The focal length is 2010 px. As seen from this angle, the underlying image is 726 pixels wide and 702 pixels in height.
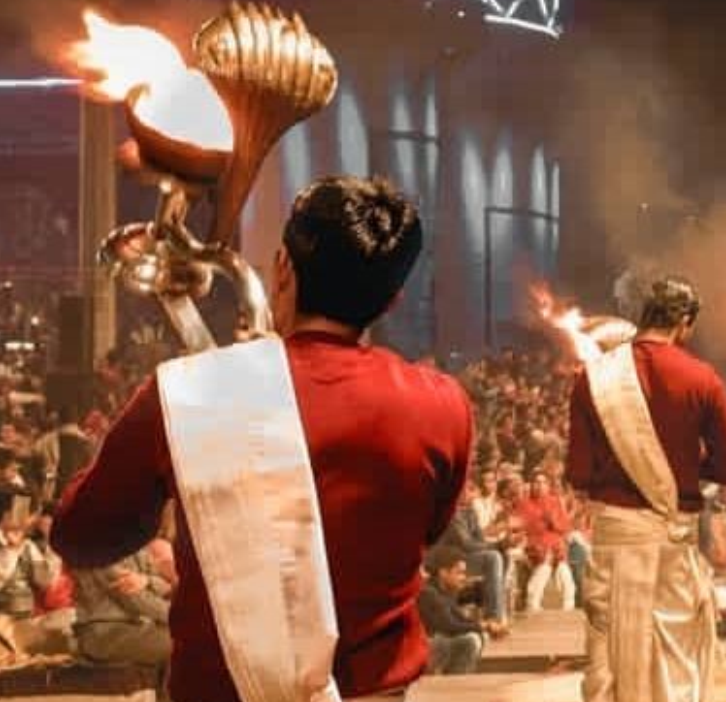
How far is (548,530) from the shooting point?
18870 millimetres

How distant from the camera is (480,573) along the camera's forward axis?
16394mm

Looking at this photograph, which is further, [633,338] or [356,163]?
[356,163]

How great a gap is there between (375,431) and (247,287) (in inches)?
14.7

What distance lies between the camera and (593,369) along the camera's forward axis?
7.76 meters

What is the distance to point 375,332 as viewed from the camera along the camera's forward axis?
3936 cm

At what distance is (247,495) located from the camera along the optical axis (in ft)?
12.0

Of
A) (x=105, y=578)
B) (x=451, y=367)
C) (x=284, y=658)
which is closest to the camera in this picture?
(x=284, y=658)

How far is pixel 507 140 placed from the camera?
1841 inches

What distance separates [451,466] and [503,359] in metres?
30.3

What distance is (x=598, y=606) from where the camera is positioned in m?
7.85

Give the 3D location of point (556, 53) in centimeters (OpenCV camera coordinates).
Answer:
(470, -726, 4846)

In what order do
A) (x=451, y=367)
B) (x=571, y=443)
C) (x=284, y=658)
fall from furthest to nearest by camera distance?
(x=451, y=367) > (x=571, y=443) > (x=284, y=658)

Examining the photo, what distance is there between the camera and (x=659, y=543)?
25.6ft

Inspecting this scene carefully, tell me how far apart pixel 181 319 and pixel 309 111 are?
471 mm

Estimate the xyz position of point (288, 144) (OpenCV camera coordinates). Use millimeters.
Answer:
(-1483, -4116, 39909)

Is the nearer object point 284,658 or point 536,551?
point 284,658

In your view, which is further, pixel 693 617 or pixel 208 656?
pixel 693 617

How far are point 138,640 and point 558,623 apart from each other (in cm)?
666

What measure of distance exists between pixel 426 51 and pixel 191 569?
129ft

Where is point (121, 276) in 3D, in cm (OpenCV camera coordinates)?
(-44, -14, 371)

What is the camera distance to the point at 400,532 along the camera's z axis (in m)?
3.84

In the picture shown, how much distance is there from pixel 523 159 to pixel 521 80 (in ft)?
6.34
